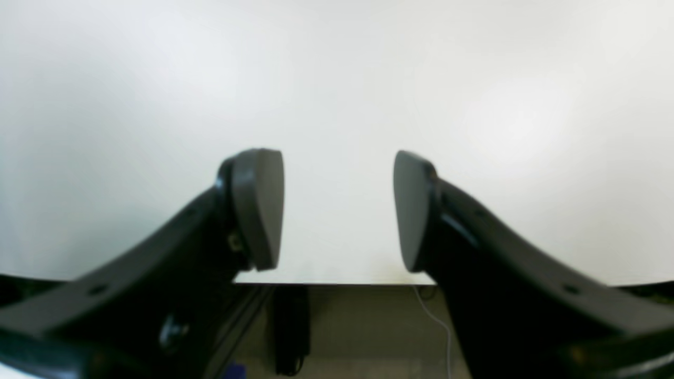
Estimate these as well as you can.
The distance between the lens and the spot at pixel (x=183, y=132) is 0.21 metres.
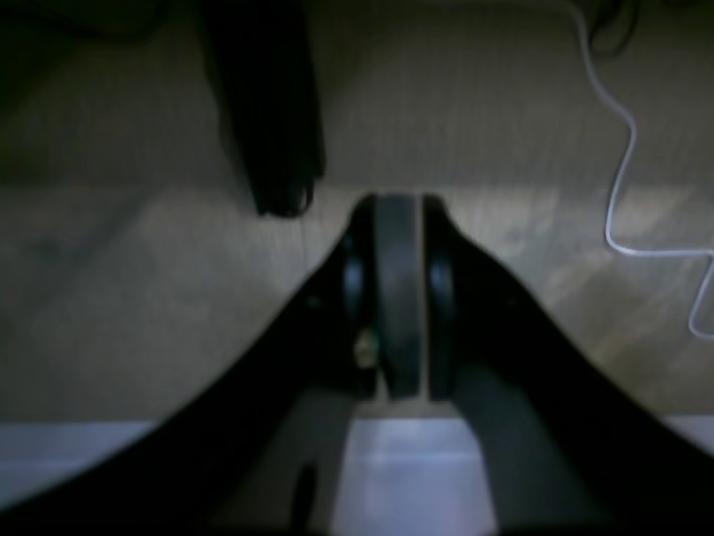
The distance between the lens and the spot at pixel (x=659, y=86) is 0.48 metres.
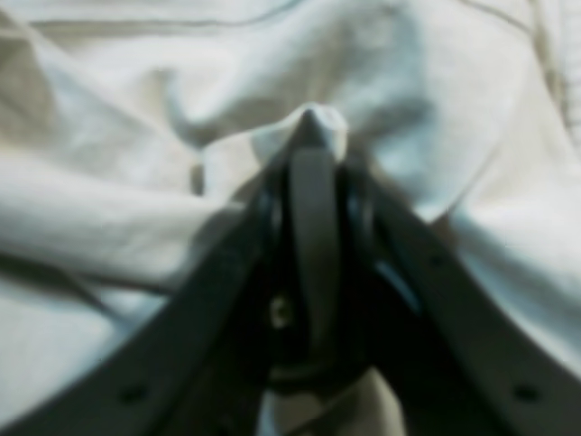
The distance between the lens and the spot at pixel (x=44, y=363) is 0.12 metres.
